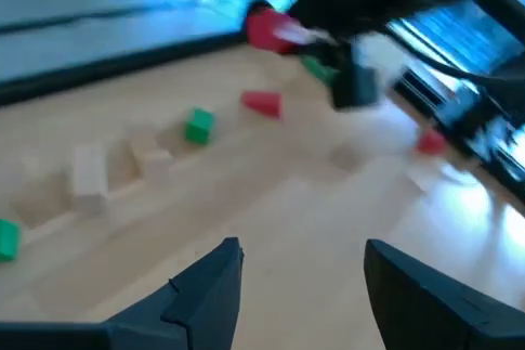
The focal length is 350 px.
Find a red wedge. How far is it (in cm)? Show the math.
Location: (262, 103)
Edge pixels: (241, 102), (280, 106)
Span in the image = √((280 − 241)² + (106 − 102)²) = 39 px
True span ≈ 5.8 cm
Distance from the camera = focal length × true span ÷ span in the image = 350 × 5.8 ÷ 39 = 52.1 cm
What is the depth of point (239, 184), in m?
0.434
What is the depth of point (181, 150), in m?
0.430
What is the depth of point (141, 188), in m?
0.380
